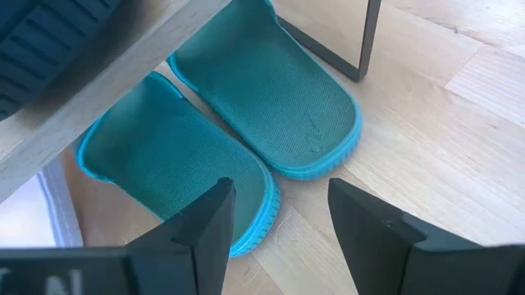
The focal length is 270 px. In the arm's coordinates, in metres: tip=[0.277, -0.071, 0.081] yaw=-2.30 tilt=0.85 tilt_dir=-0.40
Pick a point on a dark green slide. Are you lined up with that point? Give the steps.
Dark green slide: at (153, 150)
Where the gripper would land if lowered straight down: (323, 225)
Error right in the picture ~ -0.132 m
Error up in the picture ~ 0.062 m
Picture right, in the arm's axes = (cos(yaw), sin(yaw)) = (cos(-2.30), sin(-2.30)) = (-0.666, -0.746)
Picture up, in the arm's axes = (-sin(yaw), cos(yaw)) = (0.746, -0.666)
Move = error right * picture right + error up * picture up = -0.132 * (-0.666, -0.746) + 0.062 * (0.746, -0.666) = (0.134, 0.057) m
New position = tip + move = (0.277, -0.071) + (0.134, 0.057) = (0.411, -0.014) m
Distance to move = sqrt(0.134**2 + 0.057**2) = 0.146 m
Lined up (within 0.02 m)? 0.146 >= 0.02, so no
